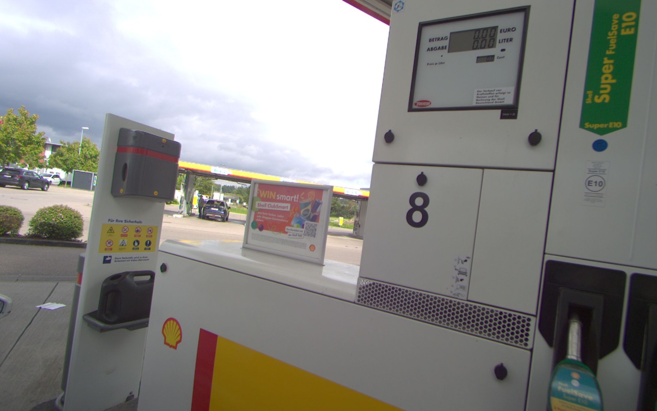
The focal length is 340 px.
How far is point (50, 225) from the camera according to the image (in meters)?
7.88

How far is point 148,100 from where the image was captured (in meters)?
1.90

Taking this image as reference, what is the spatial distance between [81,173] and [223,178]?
27584 millimetres

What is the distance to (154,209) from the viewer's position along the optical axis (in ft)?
7.15

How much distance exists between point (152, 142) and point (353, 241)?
22.4 metres

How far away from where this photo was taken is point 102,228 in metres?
13.3

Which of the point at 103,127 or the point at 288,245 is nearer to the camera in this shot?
the point at 103,127

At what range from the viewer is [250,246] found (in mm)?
14163

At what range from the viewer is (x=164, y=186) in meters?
1.99

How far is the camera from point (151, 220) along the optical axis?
2165 millimetres

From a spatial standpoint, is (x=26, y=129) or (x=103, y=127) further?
(x=26, y=129)

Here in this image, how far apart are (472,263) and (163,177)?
67.4 feet

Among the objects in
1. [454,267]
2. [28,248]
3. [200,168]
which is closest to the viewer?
[28,248]

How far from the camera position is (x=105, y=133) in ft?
6.34

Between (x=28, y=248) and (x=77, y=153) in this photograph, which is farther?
(x=77, y=153)

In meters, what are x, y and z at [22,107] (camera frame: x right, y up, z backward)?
(-30.29, 10.21, -33.27)

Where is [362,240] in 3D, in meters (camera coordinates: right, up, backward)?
(2.56, -1.92, -26.19)

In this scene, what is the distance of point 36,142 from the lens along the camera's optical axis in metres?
34.3

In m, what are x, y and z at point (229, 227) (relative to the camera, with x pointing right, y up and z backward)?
(-6.35, -0.80, -21.37)

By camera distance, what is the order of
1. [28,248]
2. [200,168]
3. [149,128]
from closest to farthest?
[149,128] < [28,248] < [200,168]

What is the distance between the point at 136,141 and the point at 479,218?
28.5 m

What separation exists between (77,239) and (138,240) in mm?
3161

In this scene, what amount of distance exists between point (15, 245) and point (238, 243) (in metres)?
7.81
